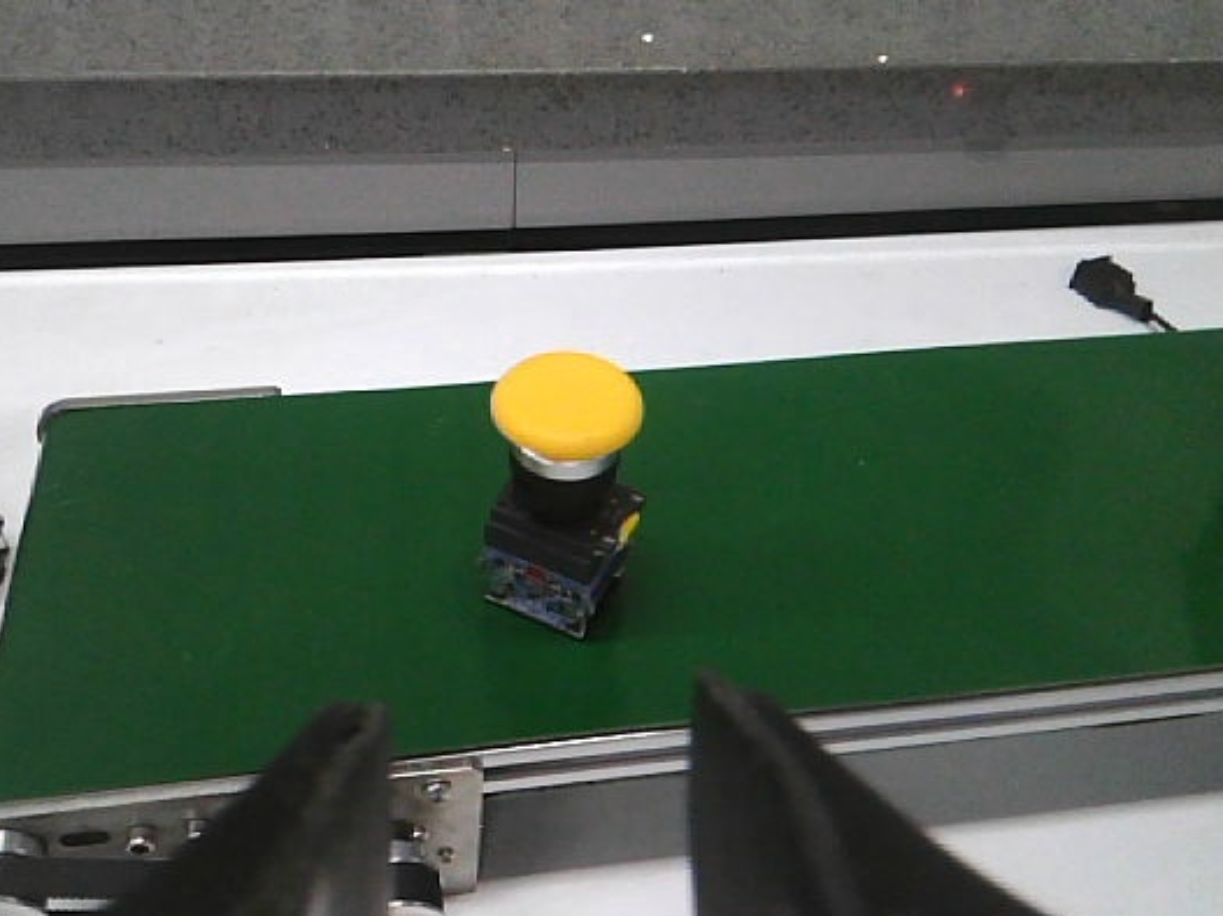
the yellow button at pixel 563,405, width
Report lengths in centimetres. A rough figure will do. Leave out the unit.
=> 4
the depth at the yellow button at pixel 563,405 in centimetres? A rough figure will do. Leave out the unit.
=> 28
